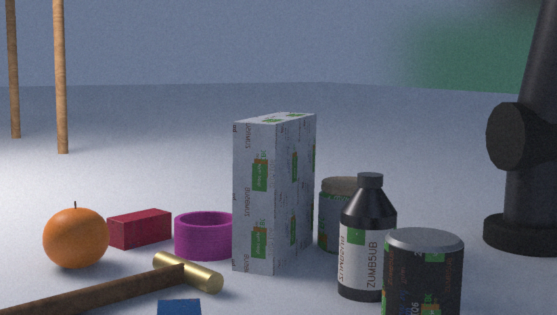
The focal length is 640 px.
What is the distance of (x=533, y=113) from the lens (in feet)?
2.944

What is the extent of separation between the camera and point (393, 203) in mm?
1230

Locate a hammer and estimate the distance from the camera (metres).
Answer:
(125, 288), 0.707 metres

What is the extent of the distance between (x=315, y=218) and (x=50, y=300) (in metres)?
0.538

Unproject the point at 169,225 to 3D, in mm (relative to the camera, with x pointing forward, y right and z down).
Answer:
(955, -164, 102)

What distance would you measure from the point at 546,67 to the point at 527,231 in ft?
0.767

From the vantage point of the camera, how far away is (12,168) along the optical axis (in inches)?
59.11

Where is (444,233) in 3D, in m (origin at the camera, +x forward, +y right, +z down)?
(0.617, 0.161, 0.074)

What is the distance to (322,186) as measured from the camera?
90.8 centimetres

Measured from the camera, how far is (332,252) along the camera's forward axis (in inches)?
35.51

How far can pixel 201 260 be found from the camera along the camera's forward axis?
859 mm

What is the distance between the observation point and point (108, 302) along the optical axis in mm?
695

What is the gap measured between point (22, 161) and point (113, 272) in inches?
35.88

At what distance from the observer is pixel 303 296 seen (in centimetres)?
74.1

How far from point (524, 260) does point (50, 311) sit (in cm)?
62.8

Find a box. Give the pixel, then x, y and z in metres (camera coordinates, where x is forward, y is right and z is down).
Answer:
(272, 190), at (0.789, -0.007, 0.041)

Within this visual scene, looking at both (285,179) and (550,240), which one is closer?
(285,179)

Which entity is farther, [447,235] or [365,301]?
[365,301]

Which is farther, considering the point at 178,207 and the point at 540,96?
the point at 178,207

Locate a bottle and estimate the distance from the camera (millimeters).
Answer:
[364,239], 717 millimeters
